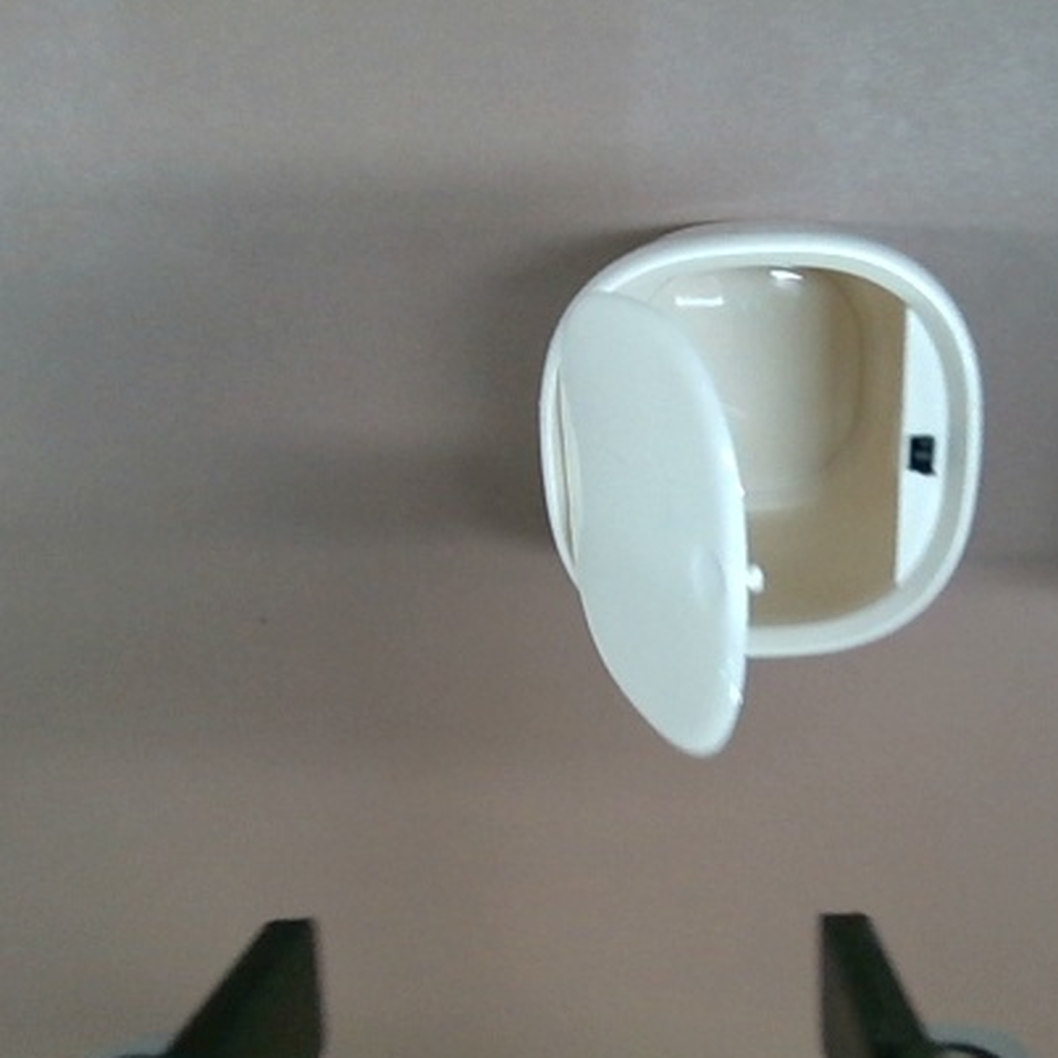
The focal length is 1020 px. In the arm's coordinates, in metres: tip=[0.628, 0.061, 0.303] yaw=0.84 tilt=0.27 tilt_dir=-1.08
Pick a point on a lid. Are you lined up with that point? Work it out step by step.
Lid: at (655, 526)
Where the gripper would land: (646, 609)
Error right in the image ~ 0.003 m
Error up in the image ~ 0.021 m
Image right, in the arm's axes = (cos(yaw), sin(yaw)) = (cos(0.84), sin(0.84)) = (0.667, 0.745)
Image up, in the arm's axes = (-sin(yaw), cos(yaw)) = (-0.745, 0.667)
Move = error right * image right + error up * image up = 0.003 * (0.667, 0.745) + 0.021 * (-0.745, 0.667) = (-0.014, 0.016) m
New position = tip + move = (0.628, 0.061) + (-0.014, 0.016) = (0.614, 0.077) m
Distance to move = sqrt((-0.014)**2 + 0.016**2) = 0.021 m
Lined up (within 0.02 m)? 0.021 >= 0.02, so no
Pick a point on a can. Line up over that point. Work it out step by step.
Can: at (802, 452)
Where the gripper would land: (646, 609)
Error right in the image ~ 0.050 m
Error up in the image ~ -0.011 m (as if seen from straight overhead; perspective puts the point's pixel above the landing spot)
Image right, in the arm's axes = (cos(yaw), sin(yaw)) = (cos(0.84), sin(0.84)) = (0.667, 0.745)
Image up, in the arm's axes = (-sin(yaw), cos(yaw)) = (-0.745, 0.667)
Move = error right * image right + error up * image up = 0.050 * (0.667, 0.745) + (-0.011) * (-0.745, 0.667) = (0.042, 0.030) m
New position = tip + move = (0.628, 0.061) + (0.042, 0.030) = (0.670, 0.091) m
Distance to move = sqrt(0.042**2 + 0.030**2) = 0.052 m
Already lined up (within 0.02 m)? 0.052 >= 0.02, so no
